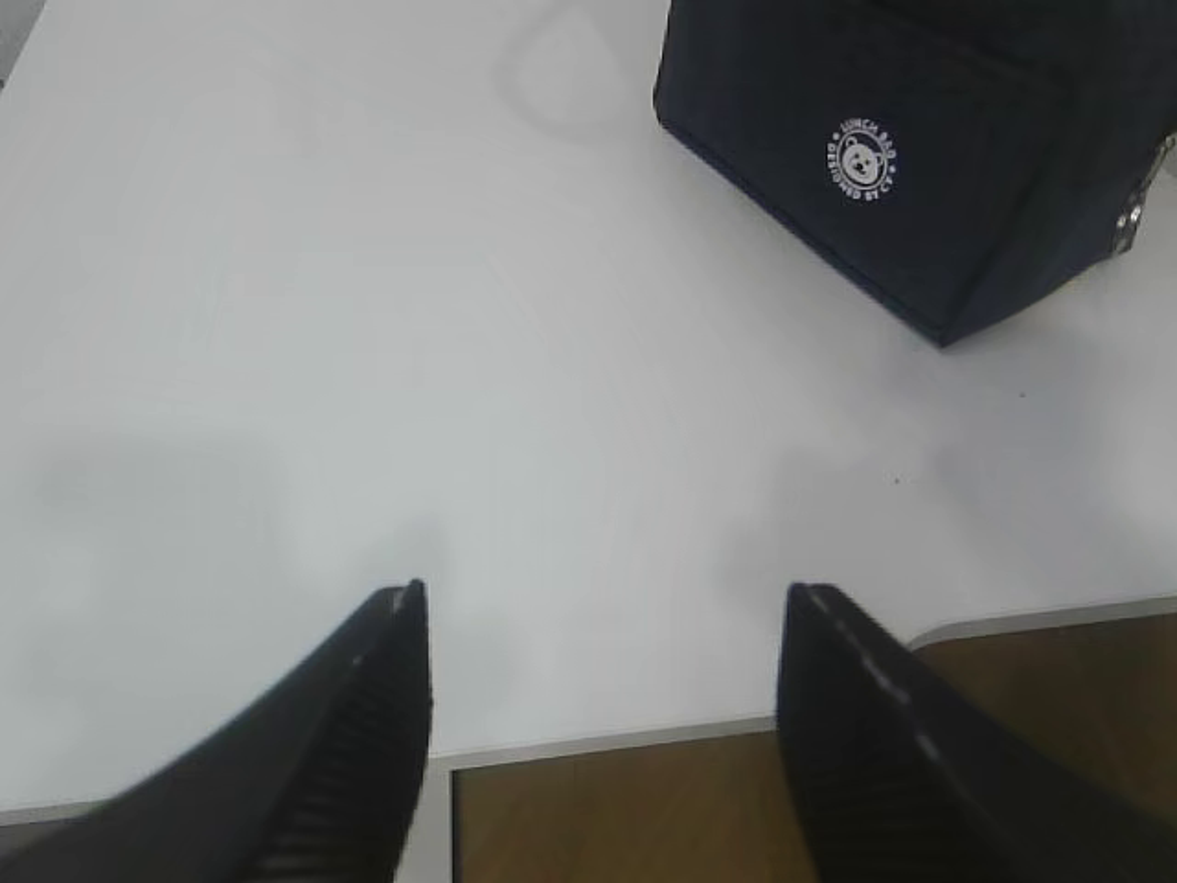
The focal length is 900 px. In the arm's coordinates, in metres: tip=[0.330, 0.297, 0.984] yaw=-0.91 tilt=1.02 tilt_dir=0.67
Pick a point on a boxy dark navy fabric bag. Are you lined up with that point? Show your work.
Boxy dark navy fabric bag: pixel (962, 151)
Going straight down, the gripper lands: below the picture
Error right in the picture ~ 0.126 m
Error up in the picture ~ 0.219 m
Picture right, in the arm's axes = (cos(yaw), sin(yaw)) = (cos(-0.91), sin(-0.91)) = (0.614, -0.790)
Picture up, in the arm's axes = (-sin(yaw), cos(yaw)) = (0.790, 0.614)
Move = error right * picture right + error up * picture up = 0.126 * (0.614, -0.790) + 0.219 * (0.790, 0.614) = (0.250, 0.035) m
Goal = tip + move = (0.330, 0.297) + (0.250, 0.035) = (0.580, 0.332) m
Length of the move = sqrt(0.250**2 + 0.035**2) = 0.252 m
Lined up (within 0.02 m)? 0.252 >= 0.02, so no
